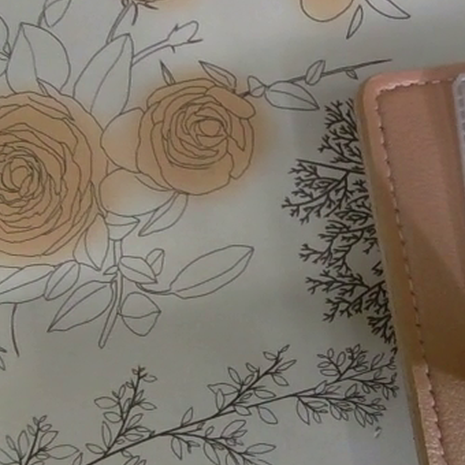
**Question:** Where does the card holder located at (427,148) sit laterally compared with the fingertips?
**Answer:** 0.031 m to the right

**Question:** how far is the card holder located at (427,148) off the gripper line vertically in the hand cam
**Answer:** 0.035 m up

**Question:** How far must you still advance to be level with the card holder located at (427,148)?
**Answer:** about 0.020 m

